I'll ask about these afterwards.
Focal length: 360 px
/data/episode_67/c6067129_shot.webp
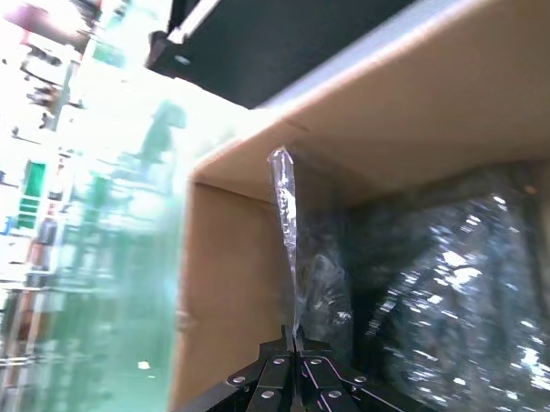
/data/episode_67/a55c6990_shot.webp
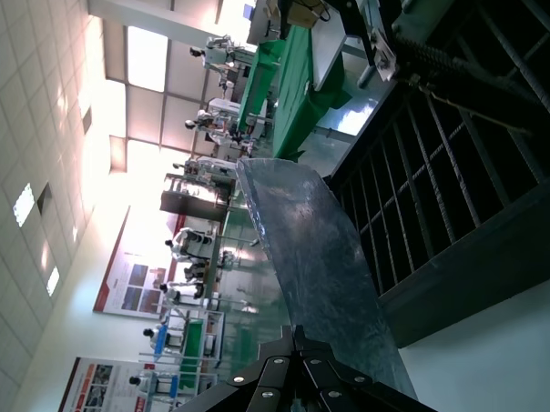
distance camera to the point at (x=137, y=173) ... 8656 mm
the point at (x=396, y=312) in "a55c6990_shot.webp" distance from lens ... 432 mm
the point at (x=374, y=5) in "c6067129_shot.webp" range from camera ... 343 mm
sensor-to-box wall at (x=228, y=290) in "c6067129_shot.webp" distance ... 267 mm
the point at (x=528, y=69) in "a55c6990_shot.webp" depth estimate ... 306 mm
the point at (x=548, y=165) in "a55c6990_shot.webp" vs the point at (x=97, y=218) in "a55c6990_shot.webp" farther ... the point at (x=97, y=218) in "a55c6990_shot.webp"
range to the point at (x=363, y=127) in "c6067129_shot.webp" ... 199 mm
